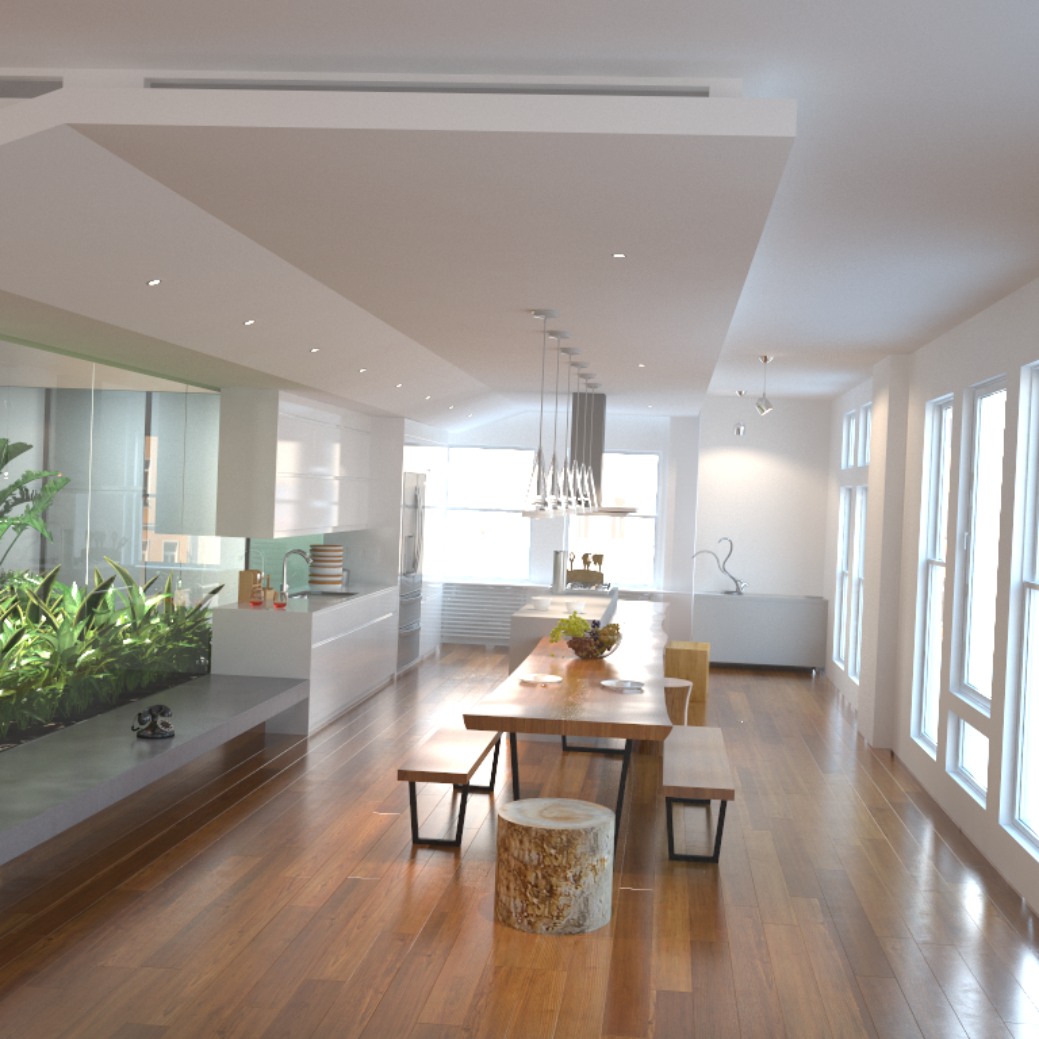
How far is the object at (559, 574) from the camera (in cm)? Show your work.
Edge pixels: (561, 549), (558, 593)
Real span ≈ 36.1 cm
Span in pixels = √((561 - 558)² + (593 - 549)²) = 44 px
Focal length ≈ 1200 px
Distance = focal length · real span / span in pixels = 1200 · 36.1 / 44 = 984.5 cm
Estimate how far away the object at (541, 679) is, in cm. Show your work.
Edge pixels: (520, 678), (562, 680)
Real span ≈ 21.3 cm
Span in pixels = √((562 - 520)² + (680 - 678)²) = 42 px
Distance = focal length · real span / span in pixels = 1200 · 21.3 / 42 = 608.6 cm
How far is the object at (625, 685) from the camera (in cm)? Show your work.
Edge pixels: (601, 685), (644, 686)
Real span ≈ 21.5 cm
Span in pixels = √((644 - 601)² + (686 - 685)²) = 43 px
Distance = focal length · real span / span in pixels = 1200 · 21.5 / 43 = 600.0 cm
